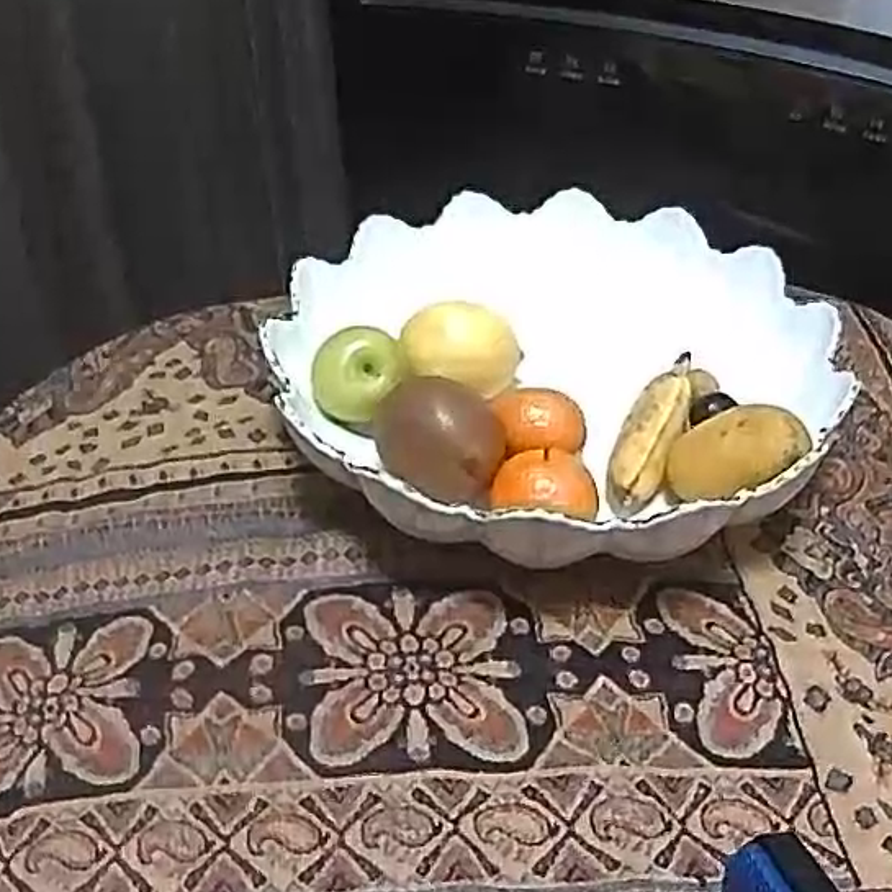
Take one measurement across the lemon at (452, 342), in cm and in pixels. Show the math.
Real size ~ 6.0 cm
Endpoints: (402, 329), (519, 360)
Size in pixels = sqrt((519 - 402)**2 + (360 - 329)**2) = 121 px
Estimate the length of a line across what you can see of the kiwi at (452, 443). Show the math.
Real size ~ 5.7 cm
Endpoints: (378, 414), (500, 463)
Size in pixels = sqrt((500 - 378)**2 + (463 - 414)**2) = 131 px
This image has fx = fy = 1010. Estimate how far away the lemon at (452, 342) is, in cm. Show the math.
Distance from the camera = focal length * real size / size in pixels = 1010 * 6.0 / 121 = 50.1 cm
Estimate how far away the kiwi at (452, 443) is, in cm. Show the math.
Distance from the camera = focal length * real size / size in pixels = 1010 * 5.7 / 131 = 43.9 cm
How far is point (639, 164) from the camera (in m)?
0.659
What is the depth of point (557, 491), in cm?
41.4
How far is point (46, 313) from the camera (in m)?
0.632
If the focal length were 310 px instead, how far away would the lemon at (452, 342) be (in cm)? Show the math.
Distance from the camera = focal length * real size / size in pixels = 310 * 6.0 / 121 = 15.4 cm
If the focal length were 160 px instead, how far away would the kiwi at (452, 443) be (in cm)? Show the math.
Distance from the camera = focal length * real size / size in pixels = 160 * 5.7 / 131 = 7.0 cm
